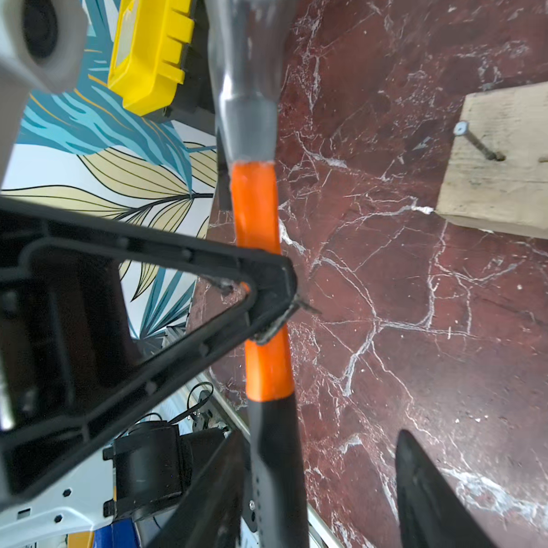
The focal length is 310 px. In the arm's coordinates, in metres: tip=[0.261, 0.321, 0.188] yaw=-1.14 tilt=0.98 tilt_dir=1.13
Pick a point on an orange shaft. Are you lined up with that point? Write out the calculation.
Orange shaft: at (267, 373)
Spot straight below the gripper: (492, 390)
Error right in the image ≈ -0.011 m
Error up in the image ≈ 0.019 m
Image right, in the arm's axes = (cos(yaw), sin(yaw)) = (cos(-1.14), sin(-1.14)) = (0.418, -0.909)
Image up, in the arm's axes = (-sin(yaw), cos(yaw)) = (0.909, 0.418)
Move = error right × image right + error up × image up = -0.011 × (0.418, -0.909) + 0.019 × (0.909, 0.418) = (0.013, 0.018) m
Goal = tip + move = (0.261, 0.321) + (0.013, 0.018) = (0.274, 0.339) m
Length of the move = √(0.013² + 0.018²) = 0.022 m
Lined up (within 0.02 m)? 0.022 ≥ 0.02, so no
